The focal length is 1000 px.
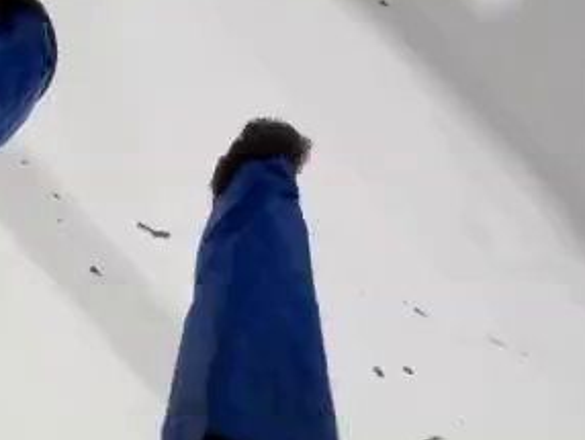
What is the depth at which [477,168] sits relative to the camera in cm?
23.4

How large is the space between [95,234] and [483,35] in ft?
0.436

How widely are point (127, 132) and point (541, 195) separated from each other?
0.108 meters

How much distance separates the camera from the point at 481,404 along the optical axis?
0.899 ft

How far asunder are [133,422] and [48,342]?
4.0 cm

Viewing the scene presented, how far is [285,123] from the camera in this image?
0.246 meters

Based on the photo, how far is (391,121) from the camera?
0.775 feet

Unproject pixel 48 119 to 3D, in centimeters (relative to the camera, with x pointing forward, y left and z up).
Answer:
(27.5, 6.8, 2.8)

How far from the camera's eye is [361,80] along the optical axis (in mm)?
233

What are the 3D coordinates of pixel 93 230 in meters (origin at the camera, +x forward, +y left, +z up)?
(0.293, 0.059, -0.003)

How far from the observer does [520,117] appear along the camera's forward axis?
22.3cm

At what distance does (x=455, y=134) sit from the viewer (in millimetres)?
232

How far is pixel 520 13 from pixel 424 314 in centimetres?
8.7

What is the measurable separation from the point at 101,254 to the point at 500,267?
11.9 cm

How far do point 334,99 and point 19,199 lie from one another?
11.2 cm

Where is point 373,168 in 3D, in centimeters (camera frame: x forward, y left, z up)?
(24.5, -1.9, 1.2)

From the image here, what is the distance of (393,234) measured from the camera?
0.833ft

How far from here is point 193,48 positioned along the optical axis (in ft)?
0.802
